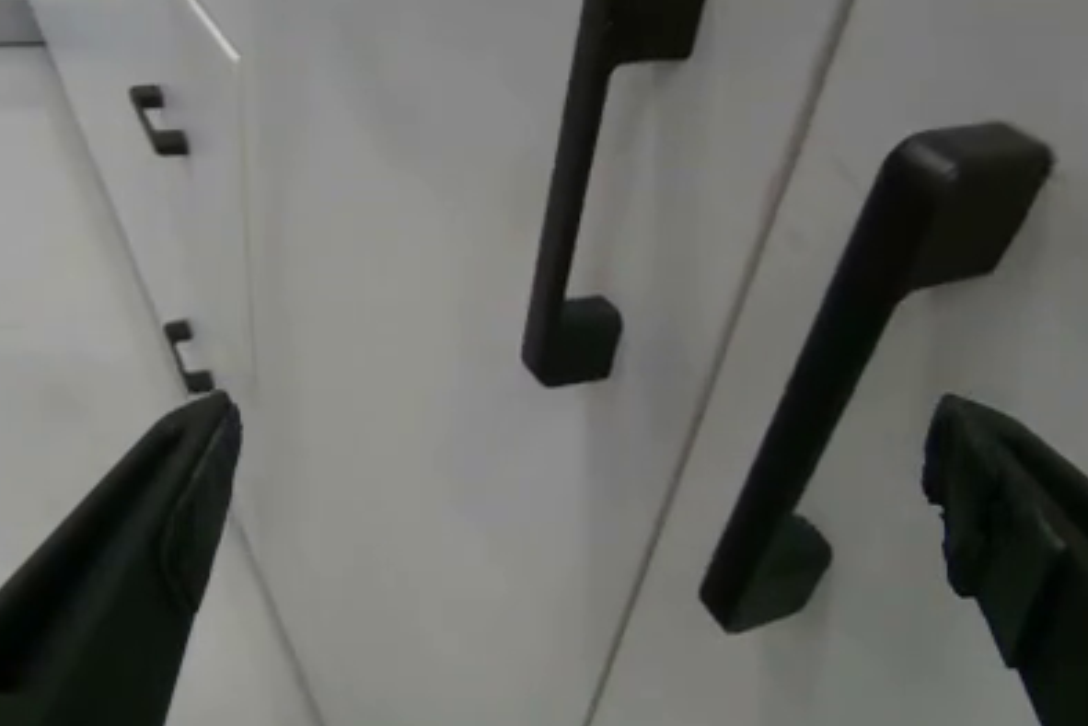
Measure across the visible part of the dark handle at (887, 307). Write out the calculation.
Actual span ≈ 9.6 cm
Opposite edges: (715, 614), (990, 126)
Span in the image = √((990 - 715)² + (614 - 126)²) = 560 px
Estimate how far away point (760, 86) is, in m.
0.166
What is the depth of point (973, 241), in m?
0.132
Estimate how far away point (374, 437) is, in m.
0.437
